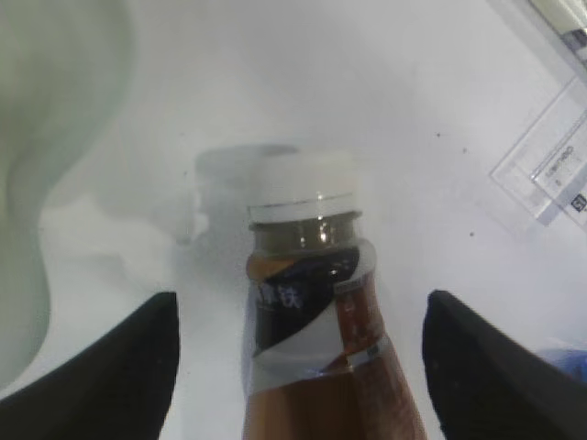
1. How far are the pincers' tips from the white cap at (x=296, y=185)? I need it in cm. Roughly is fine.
4
